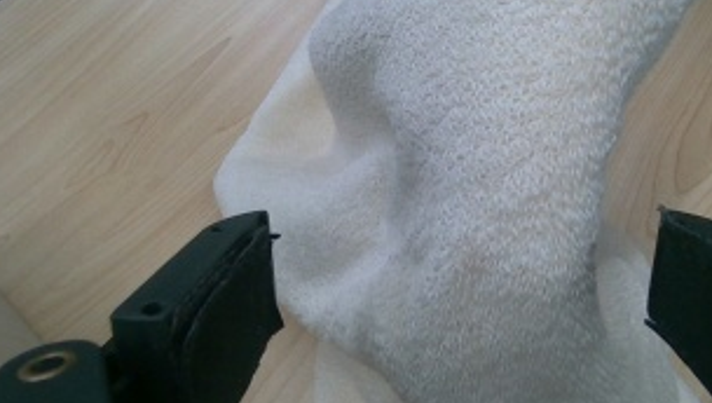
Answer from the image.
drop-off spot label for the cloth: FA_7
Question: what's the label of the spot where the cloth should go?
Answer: the cloth should go to the spot labelled FA_7.

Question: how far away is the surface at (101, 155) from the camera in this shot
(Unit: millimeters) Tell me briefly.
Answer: Around 312 mm.

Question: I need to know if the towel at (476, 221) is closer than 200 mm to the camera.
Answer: yes

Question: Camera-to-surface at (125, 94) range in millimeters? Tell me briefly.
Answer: It's about 333 mm away.

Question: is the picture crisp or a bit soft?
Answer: it's a bit soft and grainy, though you can still make out the fabric's texture.

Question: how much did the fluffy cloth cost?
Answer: i can't tell what it cost from a photo.

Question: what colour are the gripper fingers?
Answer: they're black, or a very dark shade close to it.

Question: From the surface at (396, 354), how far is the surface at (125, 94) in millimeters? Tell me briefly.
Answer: Close to 285 mm.

